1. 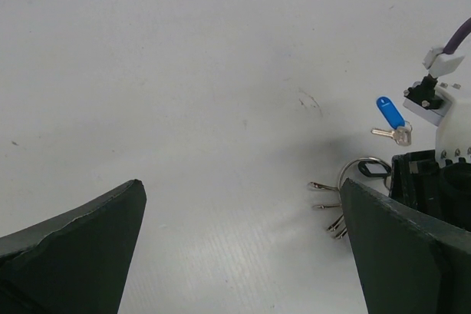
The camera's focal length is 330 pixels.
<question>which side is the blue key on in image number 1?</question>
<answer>right</answer>
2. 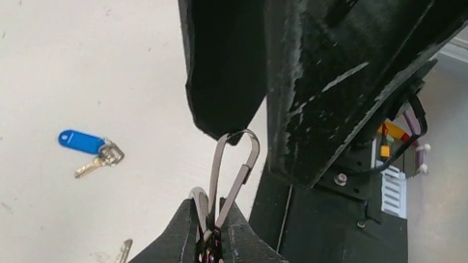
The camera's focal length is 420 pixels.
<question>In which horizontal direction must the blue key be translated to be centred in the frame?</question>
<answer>right</answer>
